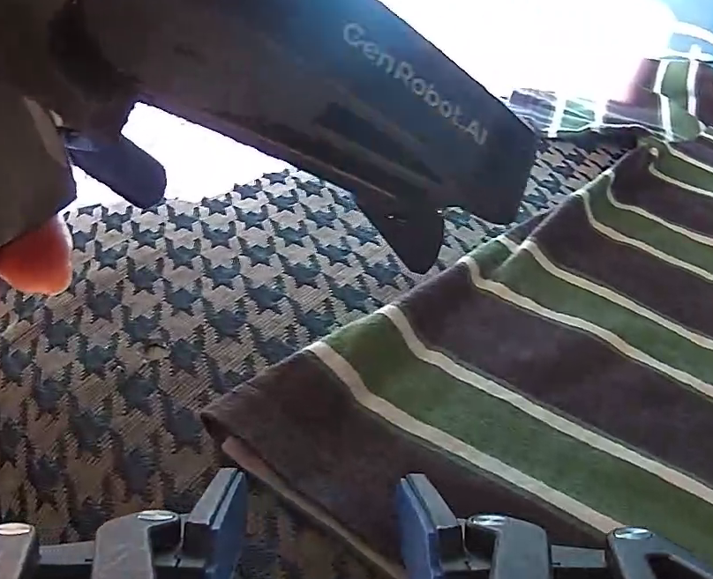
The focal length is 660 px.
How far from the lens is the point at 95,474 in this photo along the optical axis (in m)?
0.19

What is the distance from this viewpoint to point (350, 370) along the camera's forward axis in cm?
21.3

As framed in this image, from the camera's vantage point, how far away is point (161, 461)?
7.44 inches

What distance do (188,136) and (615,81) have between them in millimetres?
342

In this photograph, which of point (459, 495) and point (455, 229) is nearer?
point (459, 495)

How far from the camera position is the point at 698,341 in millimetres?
238

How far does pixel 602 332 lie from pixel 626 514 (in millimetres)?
85

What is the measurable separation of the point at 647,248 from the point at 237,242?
0.19 metres

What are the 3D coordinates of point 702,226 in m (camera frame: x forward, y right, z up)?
(0.313, 0.183, 0.035)

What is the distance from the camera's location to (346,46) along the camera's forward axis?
9.8 centimetres

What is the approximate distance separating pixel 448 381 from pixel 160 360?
3.95 inches

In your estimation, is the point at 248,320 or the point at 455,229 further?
the point at 455,229

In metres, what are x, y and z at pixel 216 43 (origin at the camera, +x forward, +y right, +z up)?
(0.094, -0.021, 0.038)

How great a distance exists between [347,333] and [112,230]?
13.8 centimetres

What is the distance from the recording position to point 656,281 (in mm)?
272

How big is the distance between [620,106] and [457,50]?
162mm

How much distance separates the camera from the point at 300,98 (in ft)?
0.34

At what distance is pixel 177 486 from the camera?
7.18 inches

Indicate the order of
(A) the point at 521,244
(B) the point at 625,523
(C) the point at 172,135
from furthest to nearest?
(C) the point at 172,135 > (A) the point at 521,244 > (B) the point at 625,523

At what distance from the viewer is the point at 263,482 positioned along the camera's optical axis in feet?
0.59

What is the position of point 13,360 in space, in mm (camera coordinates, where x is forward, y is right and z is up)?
(222, -128, -25)

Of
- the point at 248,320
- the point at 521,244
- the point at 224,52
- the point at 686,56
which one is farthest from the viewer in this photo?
the point at 686,56

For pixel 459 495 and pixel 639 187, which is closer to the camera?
pixel 459 495
